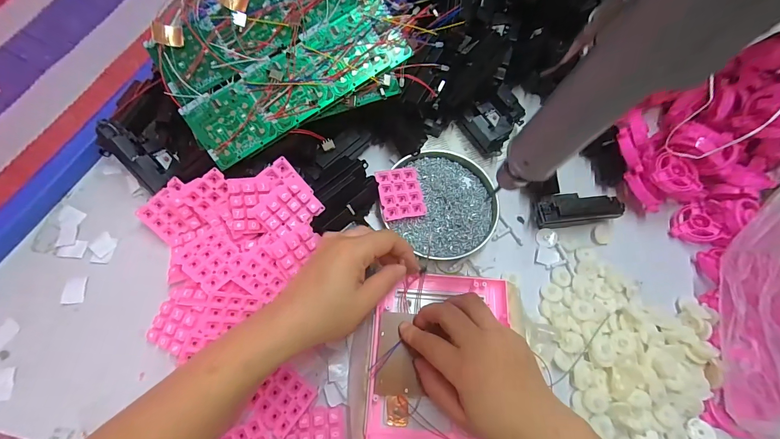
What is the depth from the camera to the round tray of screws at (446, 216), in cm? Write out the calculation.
Opposite edges: (381, 211), (498, 211)
Physical size parallel to the image plane ≈ 14.0 cm
Size in pixels = 498 - 381 = 117 px
Focal length ≈ 350 px
Distance = focal length × physical size / size in pixels = 350 × 14.0 / 117 = 41.9 cm
